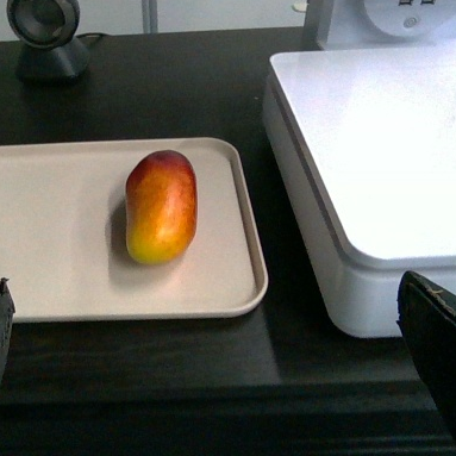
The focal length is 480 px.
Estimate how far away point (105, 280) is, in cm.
38.5
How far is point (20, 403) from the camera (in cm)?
31.6
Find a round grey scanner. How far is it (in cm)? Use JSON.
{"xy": [49, 27], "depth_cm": 63.2}
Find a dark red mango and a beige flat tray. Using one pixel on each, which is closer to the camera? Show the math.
Dark red mango: pixel (160, 207), depth ≈ 37.5 cm
Beige flat tray: pixel (30, 230), depth ≈ 43.5 cm
Depths: 37.5 < 43.5
Closer to the camera: dark red mango
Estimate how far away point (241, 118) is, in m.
0.567
